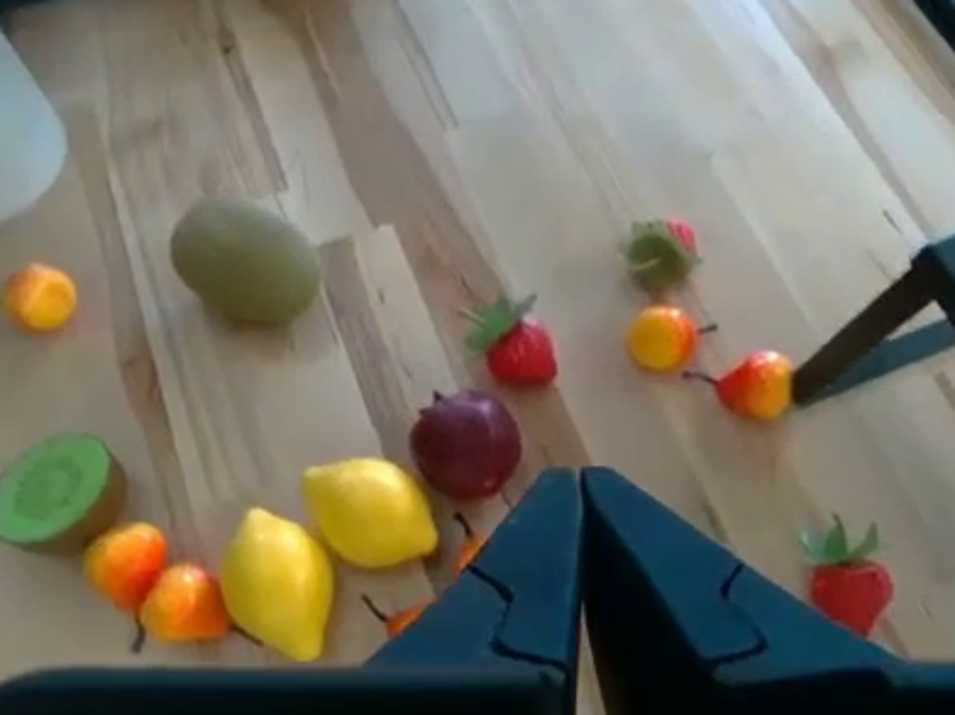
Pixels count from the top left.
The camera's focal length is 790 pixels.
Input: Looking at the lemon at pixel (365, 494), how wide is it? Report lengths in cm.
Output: 4.5 cm
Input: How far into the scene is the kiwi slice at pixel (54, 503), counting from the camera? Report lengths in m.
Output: 0.317 m
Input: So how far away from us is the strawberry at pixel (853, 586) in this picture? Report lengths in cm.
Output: 32.5 cm
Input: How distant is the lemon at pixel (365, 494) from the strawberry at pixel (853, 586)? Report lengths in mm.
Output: 204 mm
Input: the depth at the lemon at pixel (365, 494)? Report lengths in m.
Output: 0.321 m
